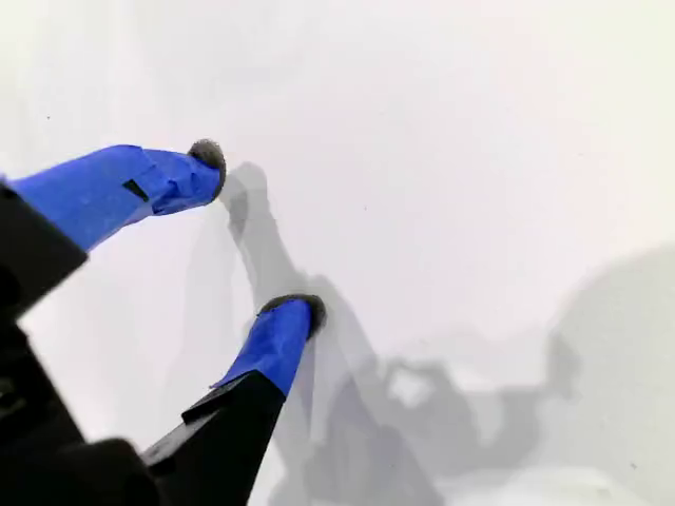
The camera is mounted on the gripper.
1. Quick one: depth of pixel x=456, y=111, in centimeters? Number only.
11.4
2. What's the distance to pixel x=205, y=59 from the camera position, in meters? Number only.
0.163
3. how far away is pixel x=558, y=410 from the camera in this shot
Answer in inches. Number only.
4.4
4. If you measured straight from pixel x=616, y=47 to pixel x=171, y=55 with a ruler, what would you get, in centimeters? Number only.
14.4
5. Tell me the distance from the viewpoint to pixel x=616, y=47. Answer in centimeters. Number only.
9.3
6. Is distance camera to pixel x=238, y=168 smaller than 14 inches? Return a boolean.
True
